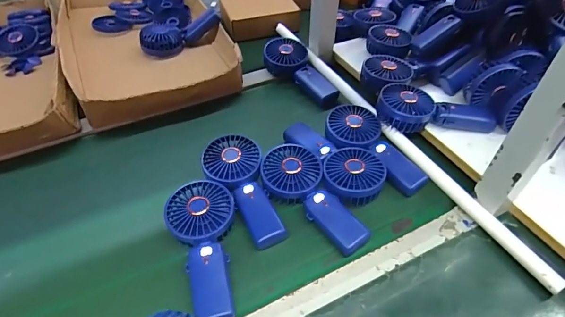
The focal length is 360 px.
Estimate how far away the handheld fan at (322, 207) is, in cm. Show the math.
Edges: (266, 153), (369, 238)
Real size ≈ 18.3 cm
Size in the image = √((369 − 266)² + (238 − 153)²) = 134 px
Depth = focal length × real size ÷ size in the image = 360 × 18.3 ÷ 134 = 49.2 cm
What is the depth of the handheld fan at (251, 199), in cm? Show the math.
Edges: (224, 135), (261, 249)
Real size ≈ 17.1 cm
Size in the image = √((261 − 224)² + (249 − 135)²) = 120 px
Depth = focal length × real size ÷ size in the image = 360 × 17.1 ÷ 120 = 51.3 cm
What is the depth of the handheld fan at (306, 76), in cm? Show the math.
Edges: (264, 45), (338, 95)
Real size ≈ 17.5 cm
Size in the image = √((338 − 264)² + (95 − 45)²) = 89 px
Depth = focal length × real size ÷ size in the image = 360 × 17.5 ÷ 89 = 70.8 cm
